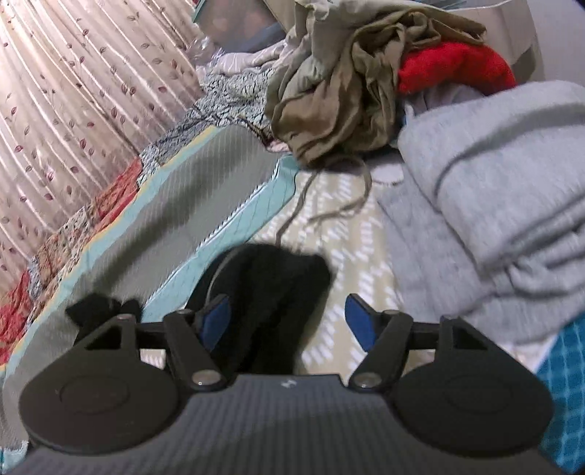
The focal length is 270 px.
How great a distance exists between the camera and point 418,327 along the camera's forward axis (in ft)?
0.272

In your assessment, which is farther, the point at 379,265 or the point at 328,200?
the point at 328,200

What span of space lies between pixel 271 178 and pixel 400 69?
26.3 cm

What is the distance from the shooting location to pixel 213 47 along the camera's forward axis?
0.988m

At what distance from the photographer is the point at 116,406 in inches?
1.56

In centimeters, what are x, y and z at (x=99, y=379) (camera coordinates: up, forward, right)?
(-3.4, 4.6, -4.5)

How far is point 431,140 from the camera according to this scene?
17.5 centimetres

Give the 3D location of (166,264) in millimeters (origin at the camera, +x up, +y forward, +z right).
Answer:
(-51, 437, -214)

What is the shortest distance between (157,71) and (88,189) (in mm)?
633

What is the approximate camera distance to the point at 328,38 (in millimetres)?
223

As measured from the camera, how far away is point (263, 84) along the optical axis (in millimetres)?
601

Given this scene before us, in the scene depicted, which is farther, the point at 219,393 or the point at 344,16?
the point at 344,16

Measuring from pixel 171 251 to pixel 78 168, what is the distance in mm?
978

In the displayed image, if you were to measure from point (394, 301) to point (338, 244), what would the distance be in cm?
8.5

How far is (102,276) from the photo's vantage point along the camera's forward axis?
523mm

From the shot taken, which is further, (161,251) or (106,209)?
(106,209)

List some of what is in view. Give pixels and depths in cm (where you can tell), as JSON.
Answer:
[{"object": "olive garment", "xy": [340, 88], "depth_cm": 24.9}, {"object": "black pants", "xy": [278, 289]}, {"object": "leaf-print curtain", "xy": [66, 110]}]

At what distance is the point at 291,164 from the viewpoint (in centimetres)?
39.8
